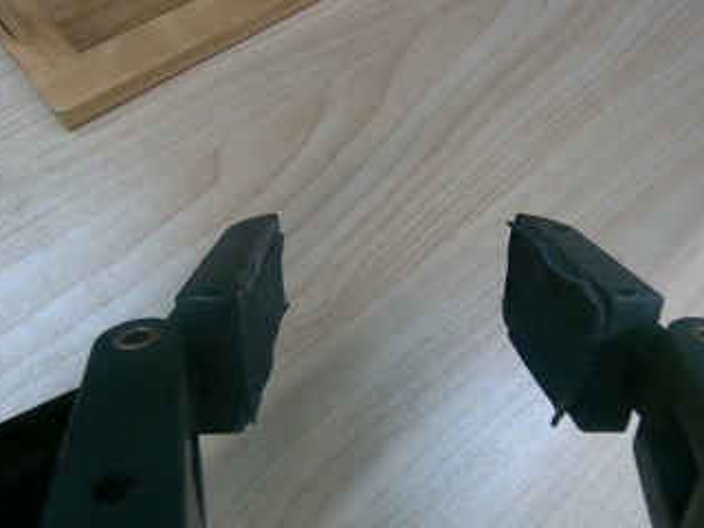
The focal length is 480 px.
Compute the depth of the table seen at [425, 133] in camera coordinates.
The table seen at [425, 133] is at a depth of 201 mm.
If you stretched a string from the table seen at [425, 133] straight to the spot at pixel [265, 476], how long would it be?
distance from the table seen at [425, 133] to the spot at pixel [265, 476] is roughly 144 mm
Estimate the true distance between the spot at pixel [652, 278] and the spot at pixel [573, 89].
The distance separating the spot at pixel [652, 278] and the spot at pixel [573, 89] is roughly 94 mm.
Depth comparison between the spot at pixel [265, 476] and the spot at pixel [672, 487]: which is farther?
Of the spot at pixel [265, 476] and the spot at pixel [672, 487], the more remote from the camera is the spot at pixel [265, 476].
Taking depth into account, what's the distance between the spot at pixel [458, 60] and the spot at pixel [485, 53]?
distance from the spot at pixel [458, 60] to the spot at pixel [485, 53] is roughly 14 mm
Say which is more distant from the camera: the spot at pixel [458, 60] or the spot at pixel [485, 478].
Given the spot at pixel [458, 60] and the spot at pixel [485, 478], the farther one from the lens is the spot at pixel [458, 60].
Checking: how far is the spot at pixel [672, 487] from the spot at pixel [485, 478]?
Straight-line distance, the spot at pixel [672, 487] to the spot at pixel [485, 478]: 99 mm.
